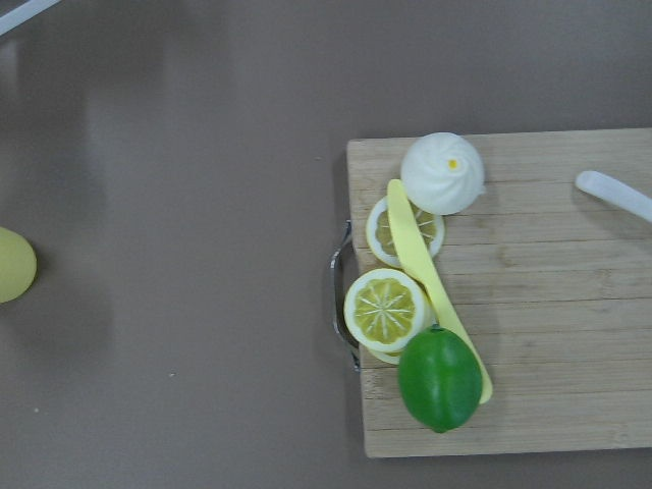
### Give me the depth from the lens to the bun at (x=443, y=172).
31.5 centimetres

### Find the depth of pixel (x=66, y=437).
36.5 centimetres

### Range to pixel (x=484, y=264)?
34.2 centimetres

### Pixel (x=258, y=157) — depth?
37.6 centimetres

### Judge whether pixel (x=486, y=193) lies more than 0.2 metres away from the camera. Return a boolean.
true

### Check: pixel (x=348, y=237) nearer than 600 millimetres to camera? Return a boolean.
true

